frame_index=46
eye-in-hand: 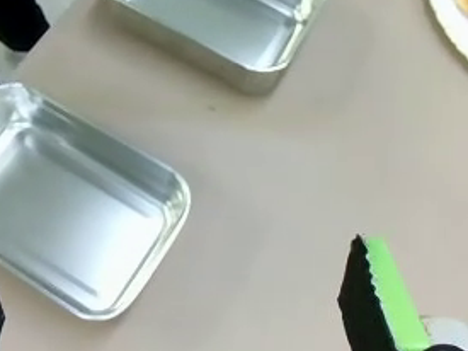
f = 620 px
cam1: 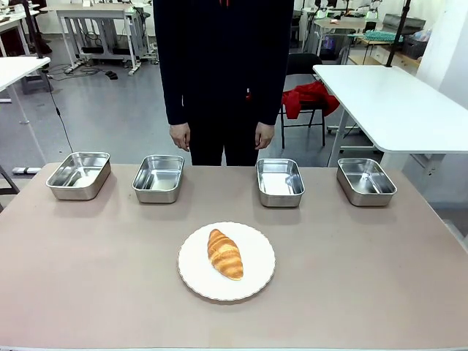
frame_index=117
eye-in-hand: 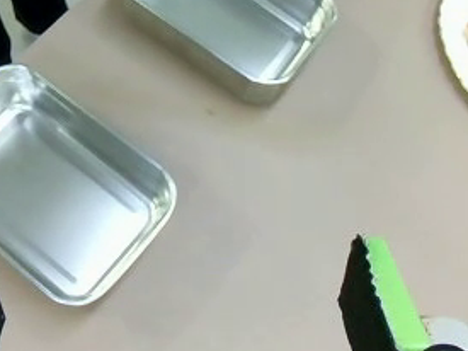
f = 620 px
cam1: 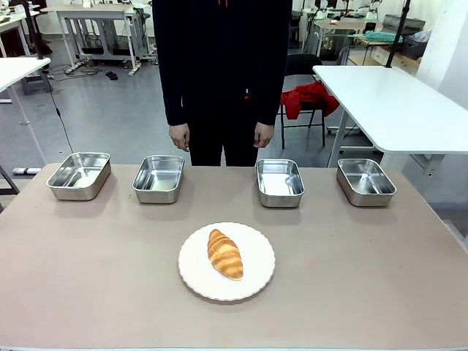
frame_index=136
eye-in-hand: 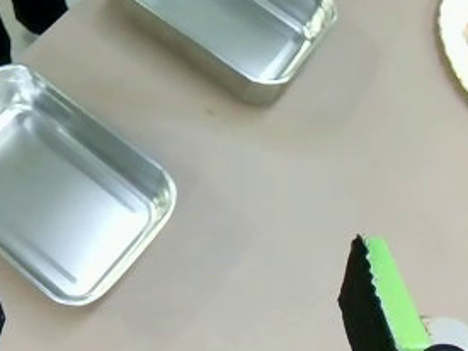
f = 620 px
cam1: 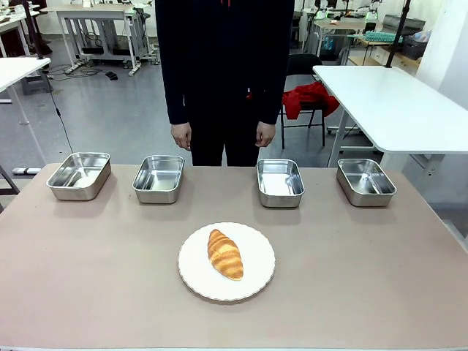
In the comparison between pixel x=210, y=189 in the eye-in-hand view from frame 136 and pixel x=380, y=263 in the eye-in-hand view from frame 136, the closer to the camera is pixel x=380, y=263 in the eye-in-hand view from frame 136.
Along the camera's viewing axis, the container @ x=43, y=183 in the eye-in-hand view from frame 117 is 49.8 cm out.
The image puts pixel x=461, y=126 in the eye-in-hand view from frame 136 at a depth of 59.9 cm.
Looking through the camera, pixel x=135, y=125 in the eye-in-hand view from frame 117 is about 53.2 cm away.
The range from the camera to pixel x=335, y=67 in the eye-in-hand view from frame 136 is 59.4 cm.
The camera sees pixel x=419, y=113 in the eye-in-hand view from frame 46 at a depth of 57.5 cm.
